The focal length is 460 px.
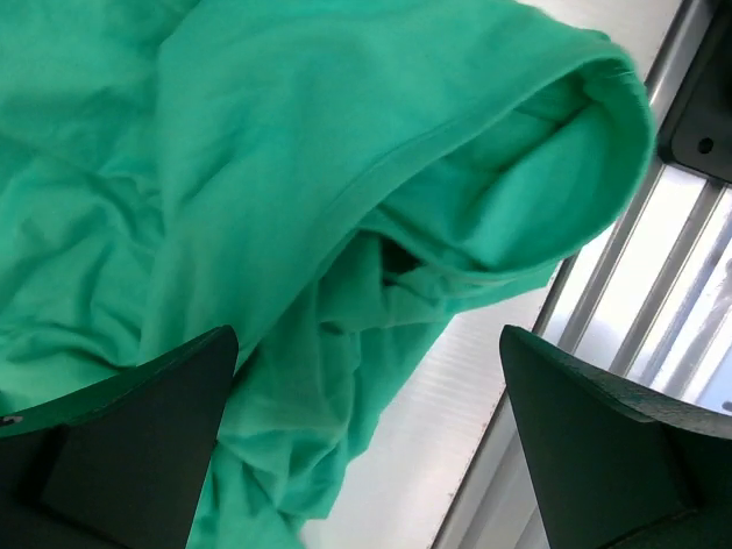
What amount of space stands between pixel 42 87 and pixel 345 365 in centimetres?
14.4

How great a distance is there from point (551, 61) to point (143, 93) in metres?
0.142

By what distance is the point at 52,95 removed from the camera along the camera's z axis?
0.159 meters

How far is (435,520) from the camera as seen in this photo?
24.2 centimetres

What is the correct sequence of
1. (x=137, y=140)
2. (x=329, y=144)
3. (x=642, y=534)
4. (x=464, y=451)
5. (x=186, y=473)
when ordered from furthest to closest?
(x=464, y=451) > (x=137, y=140) > (x=329, y=144) > (x=186, y=473) > (x=642, y=534)

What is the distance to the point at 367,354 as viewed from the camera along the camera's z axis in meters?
0.205

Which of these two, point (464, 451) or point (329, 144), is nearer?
point (329, 144)

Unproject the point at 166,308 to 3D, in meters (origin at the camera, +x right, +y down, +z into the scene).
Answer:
(-0.073, 0.013, 0.167)

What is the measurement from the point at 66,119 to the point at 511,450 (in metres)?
0.242

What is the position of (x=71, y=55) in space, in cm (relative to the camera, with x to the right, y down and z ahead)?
(-10.1, -7.5, 15.8)

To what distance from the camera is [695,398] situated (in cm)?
22.0

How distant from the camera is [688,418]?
74 millimetres

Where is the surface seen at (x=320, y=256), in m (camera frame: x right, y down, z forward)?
(-0.014, -0.006, 0.142)

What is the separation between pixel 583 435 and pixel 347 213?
0.084 metres

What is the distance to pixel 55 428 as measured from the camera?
0.228ft

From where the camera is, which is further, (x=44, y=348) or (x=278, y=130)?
(x=44, y=348)

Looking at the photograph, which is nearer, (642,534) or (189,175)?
(642,534)

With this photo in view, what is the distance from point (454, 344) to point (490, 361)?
0.020 metres

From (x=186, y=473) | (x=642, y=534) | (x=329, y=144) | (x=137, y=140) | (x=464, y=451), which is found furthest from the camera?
(x=464, y=451)

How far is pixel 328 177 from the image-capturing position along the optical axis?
14.2 cm

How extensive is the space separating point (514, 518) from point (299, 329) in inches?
6.76

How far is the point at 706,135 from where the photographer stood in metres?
0.184

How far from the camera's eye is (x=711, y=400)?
220 millimetres
